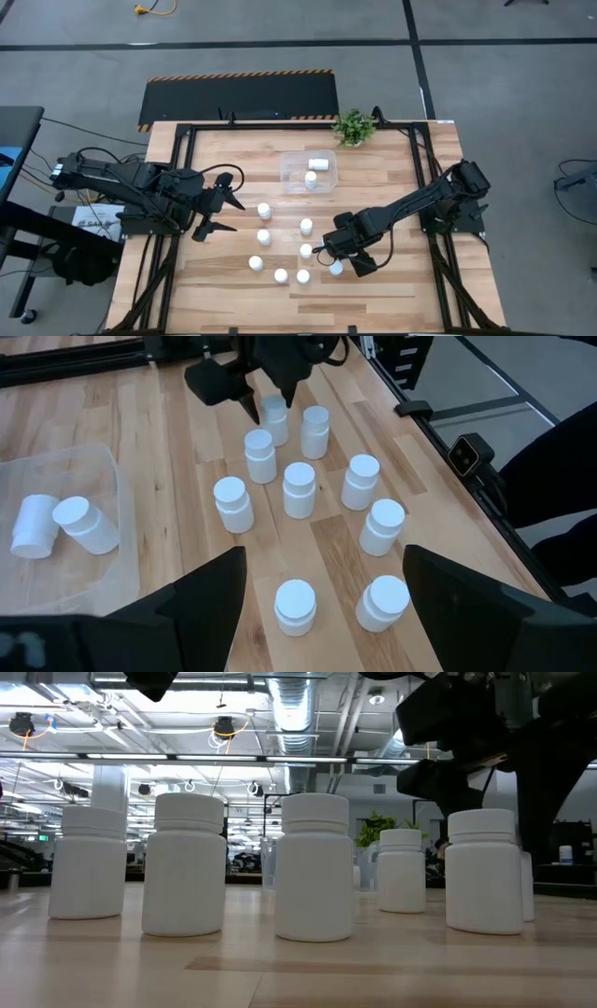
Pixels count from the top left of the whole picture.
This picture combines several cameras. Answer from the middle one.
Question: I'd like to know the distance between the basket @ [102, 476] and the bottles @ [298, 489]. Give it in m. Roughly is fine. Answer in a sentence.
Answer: distance from the basket @ [102, 476] to the bottles @ [298, 489] is roughly 0.30 metres

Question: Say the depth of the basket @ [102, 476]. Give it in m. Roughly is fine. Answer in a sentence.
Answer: Seen from the camera, the basket @ [102, 476] lies at a depth of 0.44 metres.

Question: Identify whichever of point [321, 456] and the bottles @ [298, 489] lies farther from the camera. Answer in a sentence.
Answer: Of point [321, 456] and the bottles @ [298, 489], the one with the larger depth is point [321, 456].

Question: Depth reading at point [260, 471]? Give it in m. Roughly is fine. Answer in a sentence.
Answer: From the look of it, point [260, 471] is 0.41 metres from the camera.

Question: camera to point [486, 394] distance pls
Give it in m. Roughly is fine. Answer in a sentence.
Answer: Seen from the camera, point [486, 394] lies at a depth of 1.88 metres.

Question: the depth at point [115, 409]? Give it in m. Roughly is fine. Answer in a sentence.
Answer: The depth of point [115, 409] is 0.52 metres.

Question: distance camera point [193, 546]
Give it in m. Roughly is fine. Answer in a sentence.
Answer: The estimated depth of point [193, 546] from the camera is 0.38 metres.

